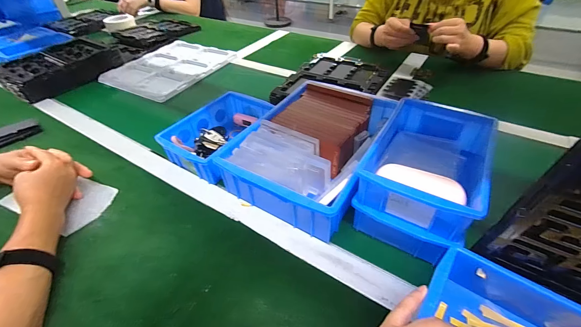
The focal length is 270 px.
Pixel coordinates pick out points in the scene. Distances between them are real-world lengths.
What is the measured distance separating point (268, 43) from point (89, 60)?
0.554m

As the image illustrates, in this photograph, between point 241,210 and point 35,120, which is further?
point 35,120

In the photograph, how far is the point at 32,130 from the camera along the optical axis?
61.1 centimetres

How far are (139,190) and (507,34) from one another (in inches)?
37.28

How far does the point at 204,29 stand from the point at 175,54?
0.278 meters

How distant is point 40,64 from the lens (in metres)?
0.806

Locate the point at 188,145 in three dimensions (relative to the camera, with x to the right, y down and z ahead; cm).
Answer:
(-20.1, -3.6, 53.5)

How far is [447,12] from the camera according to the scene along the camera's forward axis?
0.773 meters

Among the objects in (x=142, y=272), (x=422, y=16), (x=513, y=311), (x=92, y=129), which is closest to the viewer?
(x=513, y=311)

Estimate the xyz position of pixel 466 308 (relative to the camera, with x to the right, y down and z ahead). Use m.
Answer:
(0.195, 0.161, 0.302)

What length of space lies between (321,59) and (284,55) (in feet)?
0.617

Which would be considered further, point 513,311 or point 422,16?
point 422,16

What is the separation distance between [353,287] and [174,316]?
0.214 m

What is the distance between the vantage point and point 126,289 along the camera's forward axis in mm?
342

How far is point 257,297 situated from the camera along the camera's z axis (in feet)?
1.081

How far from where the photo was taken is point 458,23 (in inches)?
24.59

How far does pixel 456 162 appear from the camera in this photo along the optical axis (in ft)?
1.261

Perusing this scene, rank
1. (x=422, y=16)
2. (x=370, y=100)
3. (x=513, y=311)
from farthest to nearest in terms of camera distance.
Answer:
(x=422, y=16), (x=370, y=100), (x=513, y=311)

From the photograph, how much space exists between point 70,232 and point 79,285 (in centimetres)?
10.6

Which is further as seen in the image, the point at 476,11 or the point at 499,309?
the point at 476,11

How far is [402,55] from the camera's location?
83.7 centimetres

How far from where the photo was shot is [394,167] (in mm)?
351

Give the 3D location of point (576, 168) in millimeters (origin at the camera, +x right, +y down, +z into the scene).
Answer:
(184, 3, 175)
